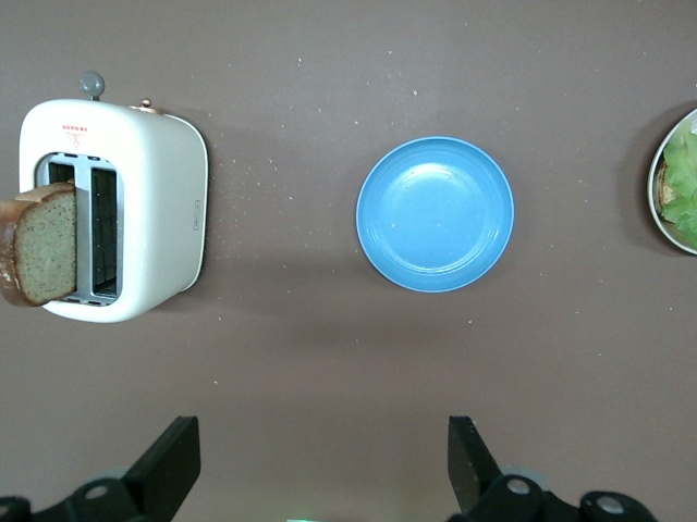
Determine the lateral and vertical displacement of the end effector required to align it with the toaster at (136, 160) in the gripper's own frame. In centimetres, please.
19.6 cm to the left and 14.2 cm up
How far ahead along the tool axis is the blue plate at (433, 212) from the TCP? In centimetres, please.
approximately 39.6 cm
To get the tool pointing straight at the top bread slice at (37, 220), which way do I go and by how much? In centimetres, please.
26.5 cm to the left and 8.4 cm up
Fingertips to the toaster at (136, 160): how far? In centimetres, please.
approximately 34.6 cm
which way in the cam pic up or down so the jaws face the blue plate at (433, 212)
up
